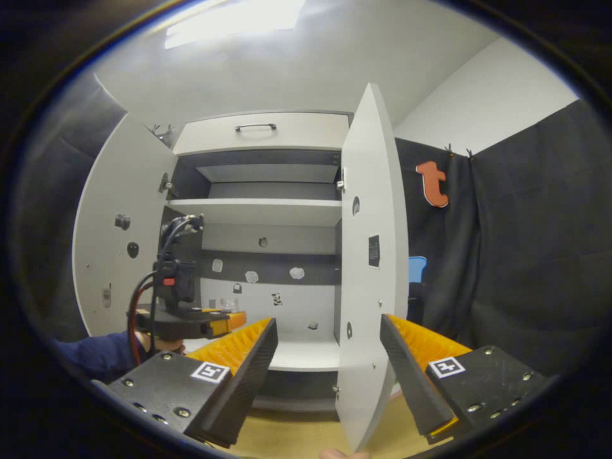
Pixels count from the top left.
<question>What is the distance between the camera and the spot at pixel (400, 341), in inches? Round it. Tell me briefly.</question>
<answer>Estimated at 4in.</answer>
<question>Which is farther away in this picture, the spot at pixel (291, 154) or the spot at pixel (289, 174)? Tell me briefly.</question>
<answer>the spot at pixel (289, 174)</answer>
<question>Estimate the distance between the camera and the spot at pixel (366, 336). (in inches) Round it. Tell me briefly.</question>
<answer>Around 9in.</answer>
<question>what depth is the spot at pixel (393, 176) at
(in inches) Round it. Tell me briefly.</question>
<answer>8in or so.</answer>
